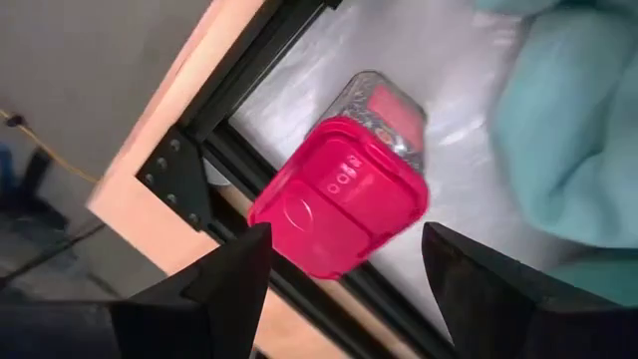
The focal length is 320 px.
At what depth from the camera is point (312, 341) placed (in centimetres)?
30.7

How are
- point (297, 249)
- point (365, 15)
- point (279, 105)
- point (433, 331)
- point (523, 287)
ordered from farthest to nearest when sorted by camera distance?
1. point (433, 331)
2. point (279, 105)
3. point (365, 15)
4. point (297, 249)
5. point (523, 287)

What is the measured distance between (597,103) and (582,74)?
0.047ft

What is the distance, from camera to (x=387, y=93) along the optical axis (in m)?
0.144

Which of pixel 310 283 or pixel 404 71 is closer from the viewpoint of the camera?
pixel 404 71

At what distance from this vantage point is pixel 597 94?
13.5cm

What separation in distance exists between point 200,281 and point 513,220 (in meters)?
0.183

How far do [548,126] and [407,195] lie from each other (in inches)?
3.70

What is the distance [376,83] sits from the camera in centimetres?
14.9

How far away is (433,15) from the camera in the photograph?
14.8 cm

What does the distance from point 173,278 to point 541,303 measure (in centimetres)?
7.1

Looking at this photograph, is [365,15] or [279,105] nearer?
[365,15]

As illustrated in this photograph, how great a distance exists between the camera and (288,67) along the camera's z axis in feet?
0.582

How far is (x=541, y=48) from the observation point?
138 millimetres

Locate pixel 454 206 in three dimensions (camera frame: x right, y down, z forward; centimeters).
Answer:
(7.8, 1.5, 19.0)

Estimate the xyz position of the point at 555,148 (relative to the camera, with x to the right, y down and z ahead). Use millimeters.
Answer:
(109, -16, 148)

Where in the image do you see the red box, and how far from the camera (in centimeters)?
(343, 194), 10.7 centimeters

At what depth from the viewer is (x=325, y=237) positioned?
0.382ft
